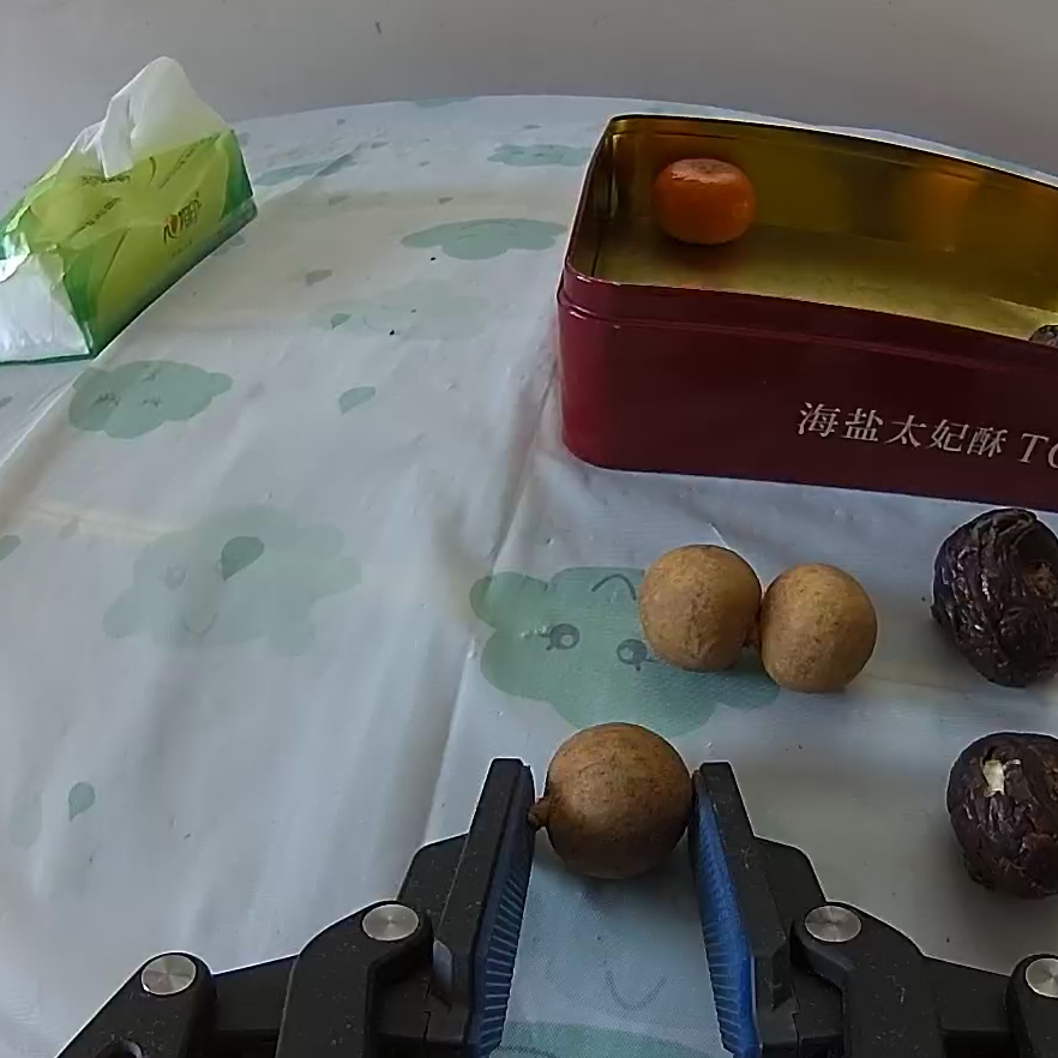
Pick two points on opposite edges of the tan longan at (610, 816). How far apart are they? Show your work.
True size ≈ 2.6 cm
Edge pixels: (589, 877), (641, 728)
Apparent size = √((641 - 589)² + (877 - 728)²) = 158 px
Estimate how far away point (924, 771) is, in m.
0.133
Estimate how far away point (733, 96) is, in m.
0.535
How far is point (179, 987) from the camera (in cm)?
6.1
